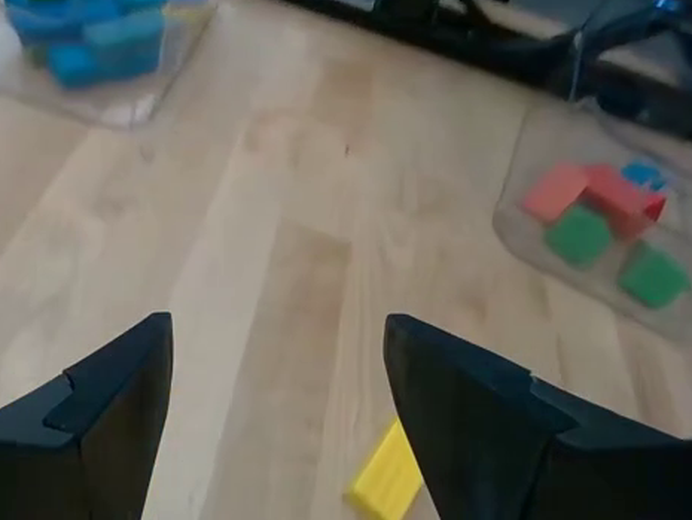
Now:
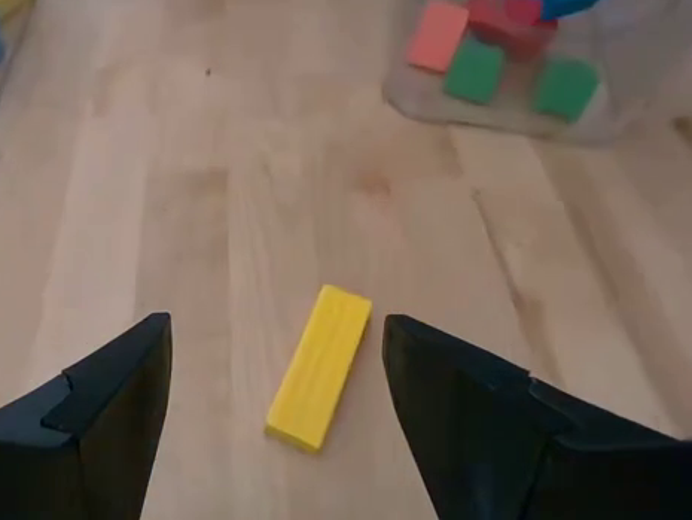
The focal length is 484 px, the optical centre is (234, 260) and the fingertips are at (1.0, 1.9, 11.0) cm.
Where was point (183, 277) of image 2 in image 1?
[296, 330]
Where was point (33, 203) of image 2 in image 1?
[175, 211]
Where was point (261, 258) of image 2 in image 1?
[366, 336]
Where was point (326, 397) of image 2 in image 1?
[406, 488]
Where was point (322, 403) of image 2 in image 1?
[402, 491]
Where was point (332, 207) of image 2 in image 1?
[434, 311]
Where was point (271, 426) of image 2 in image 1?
[357, 494]
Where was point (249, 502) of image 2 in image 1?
out of view
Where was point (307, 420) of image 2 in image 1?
[389, 500]
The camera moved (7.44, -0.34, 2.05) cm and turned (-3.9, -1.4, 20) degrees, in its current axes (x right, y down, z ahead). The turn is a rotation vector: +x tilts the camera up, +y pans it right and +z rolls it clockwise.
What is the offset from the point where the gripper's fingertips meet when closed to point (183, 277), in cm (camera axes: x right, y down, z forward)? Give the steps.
Match in image 1: (296, 330)
Lens distortion: small
With the camera's turn undone = (296, 330) rotated by (3.9, 1.4, -20) degrees = (322, 270)
Shift in x = 322 - 183 = 139 px
Pixels from centre = 322 - 234 = 88 px
Depth = (focal length * move right - pixels from centre * move ahead) / shift = (484 * 7.44 - 88 * 2.05) / 139 = (3600.96 - 180.4) / 139 = 3420.56 / 139 = 24.6 cm
Right of the camera = (x - centre x) * depth / focal length = (183 - 234) * 24.6 / 484 = -2.6 cm
Down from the camera = (y - centre y) * depth / focal length = (277 - 260) * 24.6 / 484 = 0.9 cm
From the fingertips = (right, down, depth) - fingertips = (-2.6, 0.9, 24.6) - (1.0, 1.9, 11.0) = (-3.6, -1.0, 13.6) cm
If I closed now, would that point be between the fingertips? no
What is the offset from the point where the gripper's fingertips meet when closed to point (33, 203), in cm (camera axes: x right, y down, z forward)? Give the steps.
Match in image 1: (175, 211)
Lens distortion: small
With the camera's turn undone = (175, 211) rotated by (3.9, 1.4, -20) degrees = (167, 200)
Shift in x = 167 - 33 = 134 px
Pixels from centre = 167 - 234 = -67 px
Depth = (focal length * move right - pixels from centre * move ahead) / shift = (484 * 7.44 - (-67) * 2.05) / 134 = (3600.96 - (-137.35)) / 134 = 3738.31 / 134 = 27.9 cm
Right of the camera = (x - centre x) * depth / focal length = (33 - 234) * 27.9 / 484 = -11.6 cm
Down from the camera = (y - centre y) * depth / focal length = (203 - 260) * 27.9 / 484 = -3.3 cm
From the fingertips = (right, down, depth) - fingertips = (-11.6, -3.3, 27.9) - (1.0, 1.9, 11.0) = (-12.6, -5.2, 16.9) cm
If I closed now, would that point be between the fingertips? no
